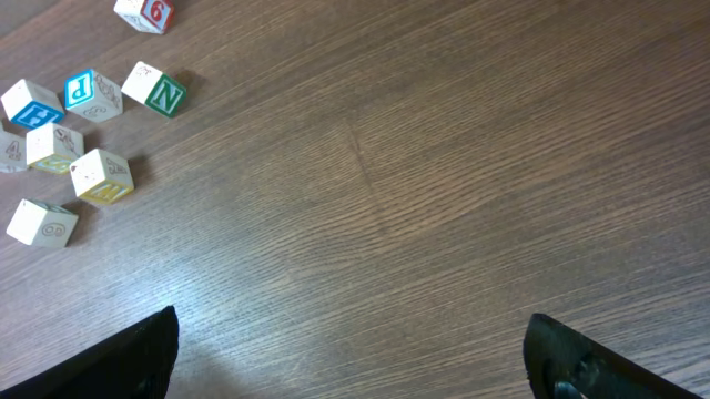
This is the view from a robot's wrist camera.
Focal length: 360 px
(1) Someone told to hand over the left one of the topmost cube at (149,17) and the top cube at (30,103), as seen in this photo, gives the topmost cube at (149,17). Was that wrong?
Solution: yes
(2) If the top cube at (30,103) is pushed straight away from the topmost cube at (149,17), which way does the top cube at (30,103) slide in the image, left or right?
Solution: left
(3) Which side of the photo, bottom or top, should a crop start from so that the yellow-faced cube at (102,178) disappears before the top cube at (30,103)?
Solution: bottom
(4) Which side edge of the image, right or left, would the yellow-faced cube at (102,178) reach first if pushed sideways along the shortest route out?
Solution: left
